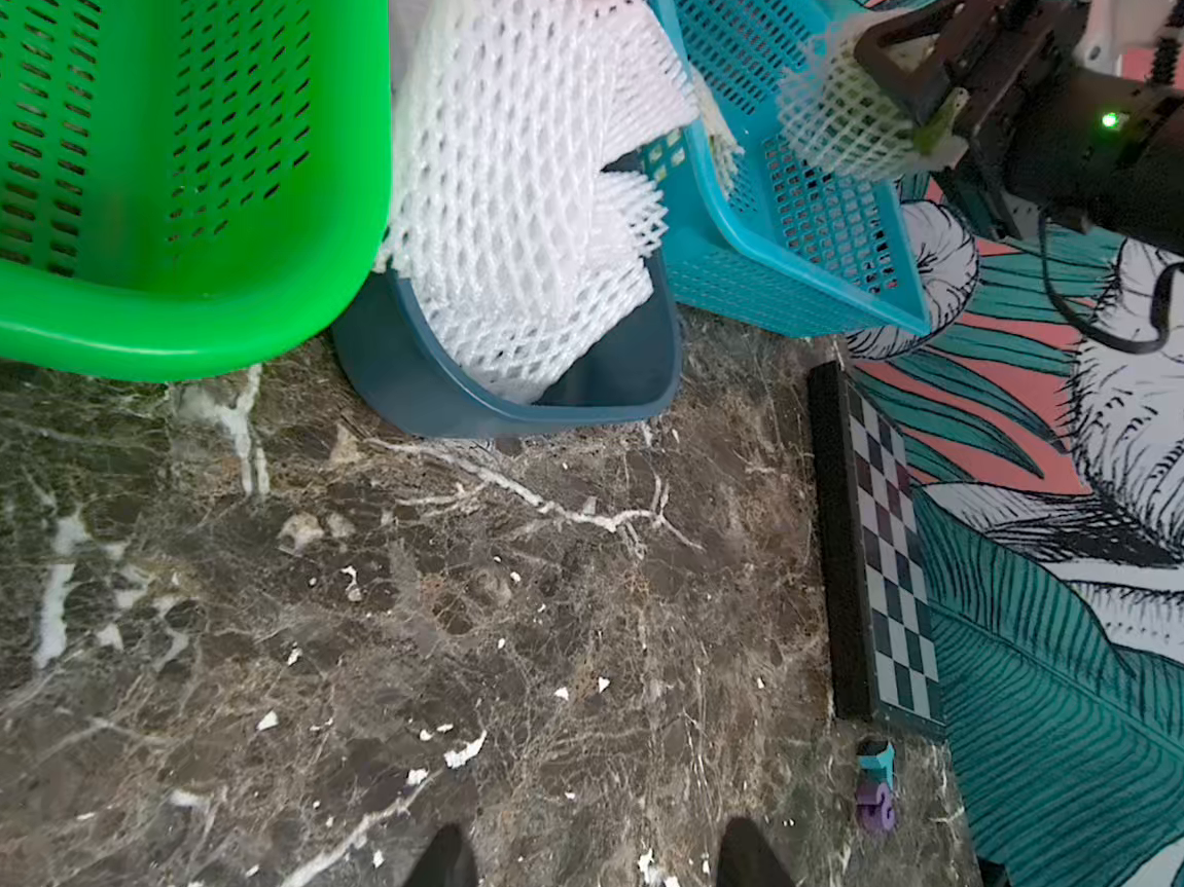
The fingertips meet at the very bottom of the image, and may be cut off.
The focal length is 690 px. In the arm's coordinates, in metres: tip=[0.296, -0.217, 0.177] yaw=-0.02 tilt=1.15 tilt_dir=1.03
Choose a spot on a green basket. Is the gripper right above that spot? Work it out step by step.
Green basket: at (8, 107)
Spot straight below the gripper: (165, 837)
Gap right in the image: about -0.091 m
Gap up in the image: about 0.182 m
Image right, in the arm's axes = (cos(yaw), sin(yaw)) = (cos(-0.02), sin(-0.02)) = (1.000, -0.020)
Image up, in the arm's axes = (-sin(yaw), cos(yaw)) = (0.020, 1.000)
Move = gap right * image right + gap up * image up = -0.091 * (1.000, -0.020) + 0.182 * (0.020, 1.000) = (-0.087, 0.184) m
New position = tip + move = (0.296, -0.217) + (-0.087, 0.184) = (0.209, -0.033) m
Length of the move = sqrt((-0.087)^2 + 0.184^2) = 0.204 m
Lined up (within 0.02 m)? 0.204 >= 0.02, so no
